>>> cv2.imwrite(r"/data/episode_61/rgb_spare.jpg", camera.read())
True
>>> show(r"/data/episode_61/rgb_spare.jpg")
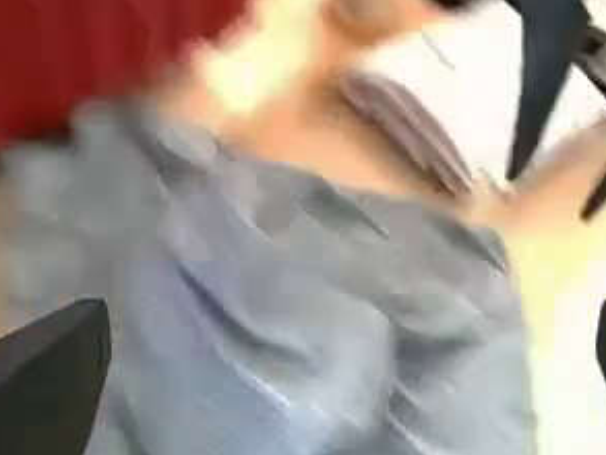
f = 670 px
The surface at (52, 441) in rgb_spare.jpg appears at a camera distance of 0.087 m.
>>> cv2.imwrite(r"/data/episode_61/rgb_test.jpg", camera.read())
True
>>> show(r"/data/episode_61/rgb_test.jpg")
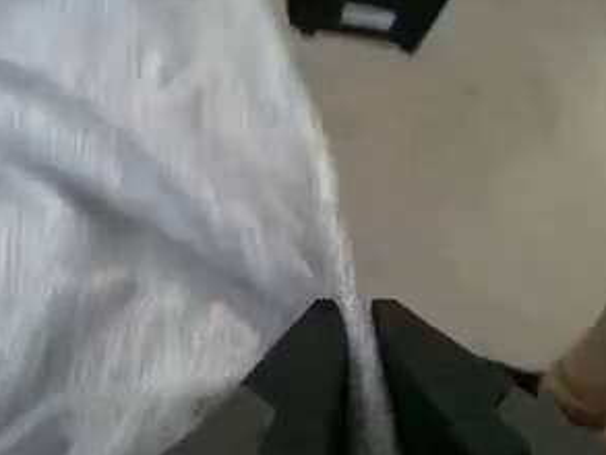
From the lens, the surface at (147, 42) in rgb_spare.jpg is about 0.408 m away.
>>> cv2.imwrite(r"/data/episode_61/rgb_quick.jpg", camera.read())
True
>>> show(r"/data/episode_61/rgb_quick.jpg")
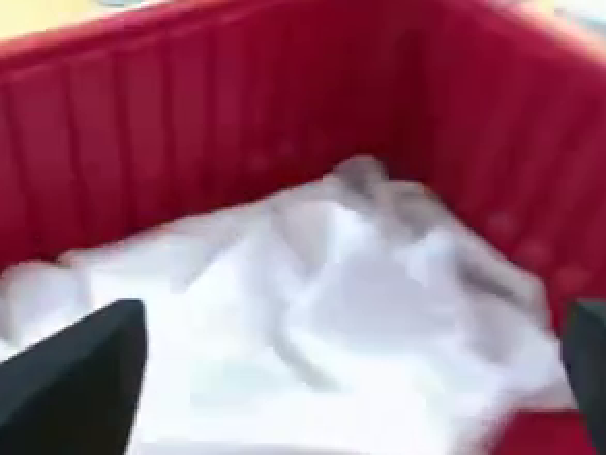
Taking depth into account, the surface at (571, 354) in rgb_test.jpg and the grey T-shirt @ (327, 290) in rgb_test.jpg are 1.036 m apart.
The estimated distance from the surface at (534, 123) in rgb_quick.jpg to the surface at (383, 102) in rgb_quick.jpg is 0.119 m.
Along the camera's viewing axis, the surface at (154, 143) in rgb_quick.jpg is 0.407 m out.
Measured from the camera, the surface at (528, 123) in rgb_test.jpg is 1.584 m away.
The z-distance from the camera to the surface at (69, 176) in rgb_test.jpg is 0.166 m.
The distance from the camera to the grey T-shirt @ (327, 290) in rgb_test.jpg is 0.105 m.
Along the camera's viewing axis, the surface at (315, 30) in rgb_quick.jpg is 0.436 m out.
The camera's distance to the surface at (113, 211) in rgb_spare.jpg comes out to 0.418 m.
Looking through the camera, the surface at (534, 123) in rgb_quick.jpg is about 0.419 m away.
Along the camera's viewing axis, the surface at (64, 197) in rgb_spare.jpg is 0.418 m out.
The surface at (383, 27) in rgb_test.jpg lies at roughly 0.549 m from the camera.
